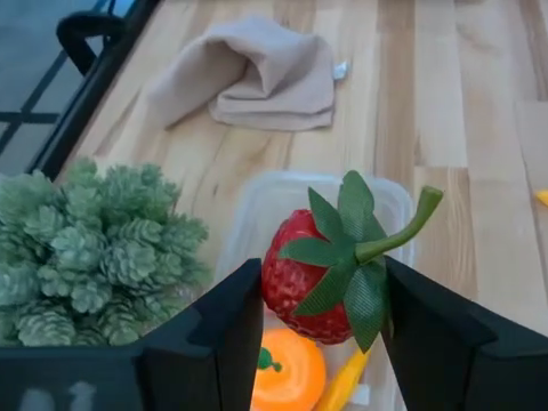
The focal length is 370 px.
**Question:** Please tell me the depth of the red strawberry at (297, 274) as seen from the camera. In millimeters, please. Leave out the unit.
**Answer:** 93

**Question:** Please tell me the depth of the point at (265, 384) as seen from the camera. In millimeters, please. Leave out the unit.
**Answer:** 208

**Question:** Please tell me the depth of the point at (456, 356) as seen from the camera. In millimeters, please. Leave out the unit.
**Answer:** 62

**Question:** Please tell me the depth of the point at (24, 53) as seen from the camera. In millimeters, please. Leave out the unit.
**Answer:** 2379

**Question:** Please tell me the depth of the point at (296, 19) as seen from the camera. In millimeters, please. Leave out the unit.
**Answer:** 469

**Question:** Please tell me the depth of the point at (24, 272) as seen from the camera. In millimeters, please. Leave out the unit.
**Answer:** 174

